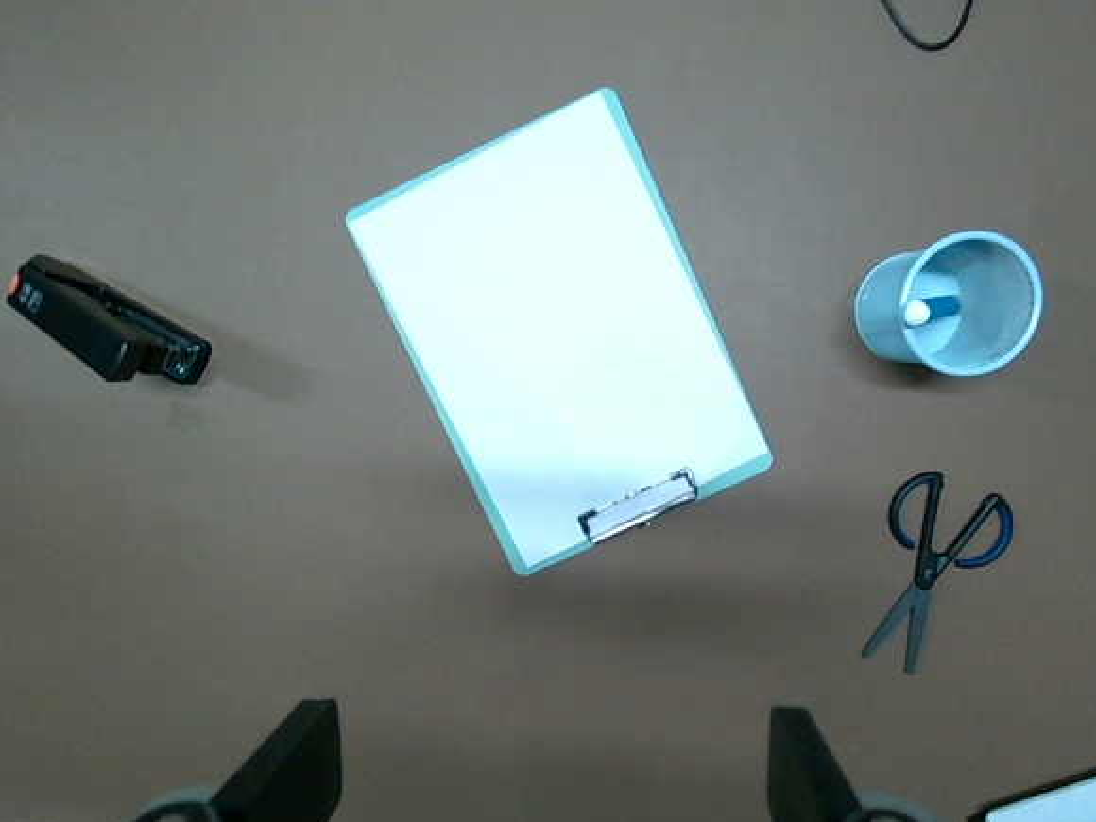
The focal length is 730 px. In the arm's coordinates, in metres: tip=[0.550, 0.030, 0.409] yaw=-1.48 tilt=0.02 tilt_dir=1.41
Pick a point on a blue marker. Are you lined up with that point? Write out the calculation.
Blue marker: at (921, 314)
Spot straight below the gripper: (600, 475)
Gap right in the image ≈ 0.198 m
Gap up in the image ≈ 0.111 m
Image right, in the arm's axes = (cos(yaw), sin(yaw)) = (cos(-1.48), sin(-1.48)) = (0.091, -0.996)
Image up, in the arm's axes = (-sin(yaw), cos(yaw)) = (0.996, 0.091)
Move = gap right × image right + gap up × image up = 0.198 × (0.091, -0.996) + 0.111 × (0.996, 0.091) = (0.129, -0.187) m
Goal = tip + move = (0.550, 0.030) + (0.129, -0.187) = (0.679, -0.157) m
Distance to move = √(0.129² + (-0.187)²) = 0.227 m
Lined up (within 0.02 m)? 0.227 ≥ 0.02, so no
